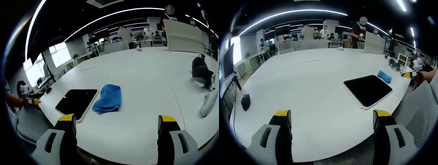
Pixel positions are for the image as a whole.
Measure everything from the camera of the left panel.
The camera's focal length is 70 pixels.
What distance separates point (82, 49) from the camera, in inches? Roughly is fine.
about 206 in
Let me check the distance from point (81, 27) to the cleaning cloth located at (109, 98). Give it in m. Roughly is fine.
about 5.35 m
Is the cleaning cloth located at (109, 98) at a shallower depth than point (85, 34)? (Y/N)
Y
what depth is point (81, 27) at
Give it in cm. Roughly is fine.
about 335 cm
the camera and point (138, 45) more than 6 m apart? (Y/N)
N
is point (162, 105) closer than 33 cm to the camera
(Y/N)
Y
